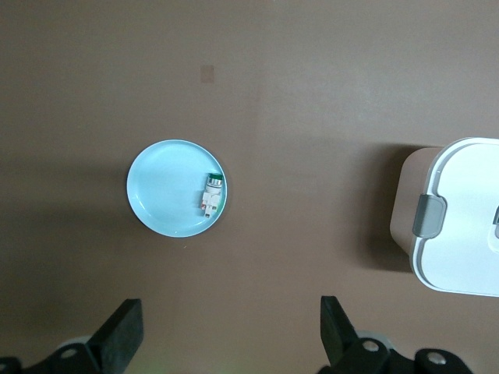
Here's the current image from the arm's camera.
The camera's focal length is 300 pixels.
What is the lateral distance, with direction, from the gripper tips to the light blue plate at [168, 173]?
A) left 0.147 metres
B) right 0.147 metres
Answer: A) left 0.147 metres
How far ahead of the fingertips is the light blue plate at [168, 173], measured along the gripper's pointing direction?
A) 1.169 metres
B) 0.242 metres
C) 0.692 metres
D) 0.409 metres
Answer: D) 0.409 metres
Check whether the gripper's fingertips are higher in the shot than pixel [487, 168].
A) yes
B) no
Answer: B) no
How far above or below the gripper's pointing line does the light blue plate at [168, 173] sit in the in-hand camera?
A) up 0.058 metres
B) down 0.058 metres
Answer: A) up 0.058 metres
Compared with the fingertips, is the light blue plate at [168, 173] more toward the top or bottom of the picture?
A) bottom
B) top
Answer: B) top
